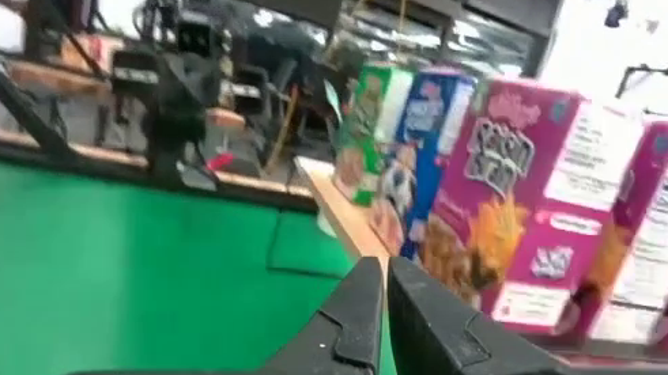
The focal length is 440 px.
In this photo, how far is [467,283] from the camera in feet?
0.69

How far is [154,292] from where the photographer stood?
0.42 metres

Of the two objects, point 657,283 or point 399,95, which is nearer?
point 657,283

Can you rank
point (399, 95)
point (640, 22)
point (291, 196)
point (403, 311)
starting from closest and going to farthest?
point (403, 311)
point (399, 95)
point (291, 196)
point (640, 22)

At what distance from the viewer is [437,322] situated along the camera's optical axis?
6.9cm

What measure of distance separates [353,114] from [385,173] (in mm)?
120

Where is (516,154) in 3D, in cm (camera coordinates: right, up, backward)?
(8.4, 1.5, -20.1)

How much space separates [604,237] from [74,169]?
720 millimetres

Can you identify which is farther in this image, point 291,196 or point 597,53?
point 597,53

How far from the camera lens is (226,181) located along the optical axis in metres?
0.76

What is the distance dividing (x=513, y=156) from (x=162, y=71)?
0.46 m

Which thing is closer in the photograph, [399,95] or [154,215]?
[399,95]

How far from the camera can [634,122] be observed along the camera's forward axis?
19.6cm

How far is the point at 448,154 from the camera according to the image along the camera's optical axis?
25.8 centimetres

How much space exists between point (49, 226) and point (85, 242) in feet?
0.18

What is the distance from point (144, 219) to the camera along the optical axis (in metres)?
0.59

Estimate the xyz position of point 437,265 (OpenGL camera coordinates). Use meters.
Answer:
(0.055, -0.041, -0.230)

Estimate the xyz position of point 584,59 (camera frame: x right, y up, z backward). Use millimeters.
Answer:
(1900, 974, -3314)

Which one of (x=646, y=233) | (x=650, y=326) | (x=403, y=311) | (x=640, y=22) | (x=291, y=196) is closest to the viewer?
(x=403, y=311)

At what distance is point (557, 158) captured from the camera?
0.19m

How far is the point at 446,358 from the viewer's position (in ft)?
0.20

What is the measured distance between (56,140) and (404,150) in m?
0.61

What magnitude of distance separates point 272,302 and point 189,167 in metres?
0.35
